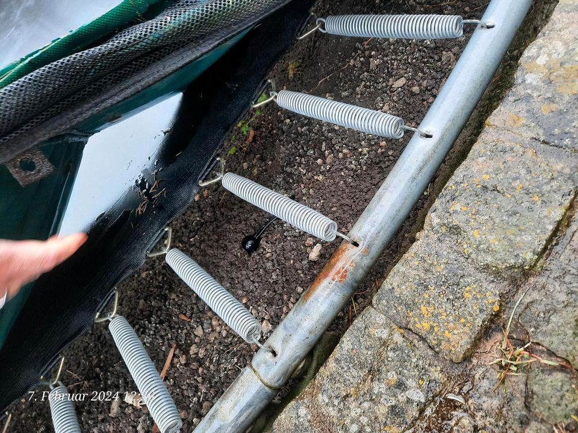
[INFO] the paving stone at (439,297) width across (metres): 0.134
[INFO] object width the metal bracket (metres): 0.053
[INFO] d(the paving stone at (439,297), the metal bracket at (30,166)) (metres): 0.536
